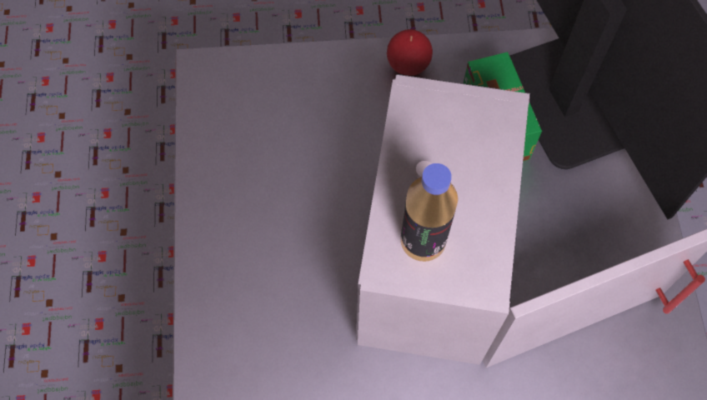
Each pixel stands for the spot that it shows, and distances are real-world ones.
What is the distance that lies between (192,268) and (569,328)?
551mm

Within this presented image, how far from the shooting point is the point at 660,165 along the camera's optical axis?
1.244 m

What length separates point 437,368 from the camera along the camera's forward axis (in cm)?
126.6

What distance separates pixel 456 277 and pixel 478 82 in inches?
15.68

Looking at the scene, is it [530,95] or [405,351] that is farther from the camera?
[530,95]

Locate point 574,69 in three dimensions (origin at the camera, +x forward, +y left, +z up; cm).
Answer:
(133.1, -32.8, 19.4)

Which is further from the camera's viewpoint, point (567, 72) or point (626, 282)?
point (567, 72)

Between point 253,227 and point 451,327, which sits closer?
point 451,327

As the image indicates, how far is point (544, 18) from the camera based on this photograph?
2412 millimetres

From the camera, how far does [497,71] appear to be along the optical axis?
1.358 metres

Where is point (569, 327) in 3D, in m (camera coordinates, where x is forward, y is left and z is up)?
(1.237, -0.297, -0.175)

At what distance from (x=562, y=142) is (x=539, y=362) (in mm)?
353

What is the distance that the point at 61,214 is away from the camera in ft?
7.106

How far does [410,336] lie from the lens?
1.196m

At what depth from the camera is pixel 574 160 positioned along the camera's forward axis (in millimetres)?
1392

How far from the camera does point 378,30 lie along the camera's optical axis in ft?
7.849

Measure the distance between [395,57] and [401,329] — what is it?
46.3 cm
